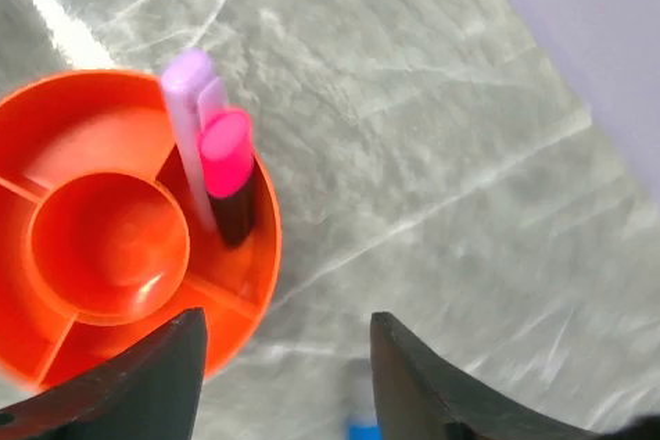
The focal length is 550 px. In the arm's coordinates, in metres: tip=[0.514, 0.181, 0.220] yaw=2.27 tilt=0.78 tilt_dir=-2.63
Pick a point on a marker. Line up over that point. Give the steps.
Marker: at (225, 140)
Spot straight below the gripper: (249, 264)
Error right in the picture ≈ -0.013 m
Error up in the picture ≈ 0.055 m
Picture right, in the arm's axes = (cos(yaw), sin(yaw)) = (cos(2.27), sin(2.27)) = (-0.644, 0.765)
Picture up, in the arm's axes = (-sin(yaw), cos(yaw)) = (-0.765, -0.644)
Move = error right * picture right + error up * picture up = -0.013 * (-0.644, 0.765) + 0.055 * (-0.765, -0.644) = (-0.034, -0.045) m
New position = tip + move = (0.514, 0.181) + (-0.034, -0.045) = (0.480, 0.136) m
Length of the move = sqrt((-0.034)^2 + (-0.045)^2) = 0.056 m
Lined up already (within 0.02 m)? 0.056 >= 0.02, so no
